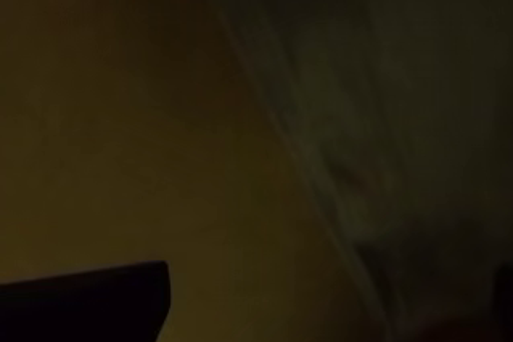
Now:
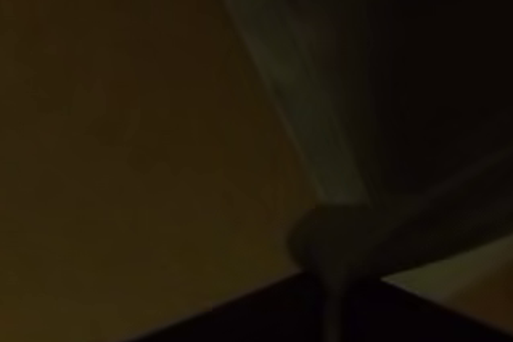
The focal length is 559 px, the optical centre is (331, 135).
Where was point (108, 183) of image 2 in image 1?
out of view
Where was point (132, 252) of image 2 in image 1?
out of view
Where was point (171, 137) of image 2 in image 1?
out of view
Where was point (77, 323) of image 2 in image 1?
out of view
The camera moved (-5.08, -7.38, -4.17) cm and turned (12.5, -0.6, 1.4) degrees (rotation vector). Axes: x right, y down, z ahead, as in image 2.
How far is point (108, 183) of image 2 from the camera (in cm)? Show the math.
Same point in image 1: out of view, so can't triangulate
Depth by eye ~ 17.4 cm
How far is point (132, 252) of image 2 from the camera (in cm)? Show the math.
Same point in image 1: out of view, so can't triangulate
Depth by eye ~ 17.6 cm
